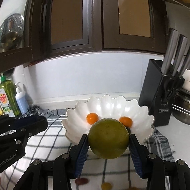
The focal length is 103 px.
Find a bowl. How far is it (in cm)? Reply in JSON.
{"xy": [77, 119], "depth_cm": 35.9}
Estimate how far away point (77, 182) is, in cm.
18.4
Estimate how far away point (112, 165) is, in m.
0.236
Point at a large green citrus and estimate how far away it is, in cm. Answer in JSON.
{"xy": [108, 138], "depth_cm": 9.5}
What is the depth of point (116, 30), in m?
0.385
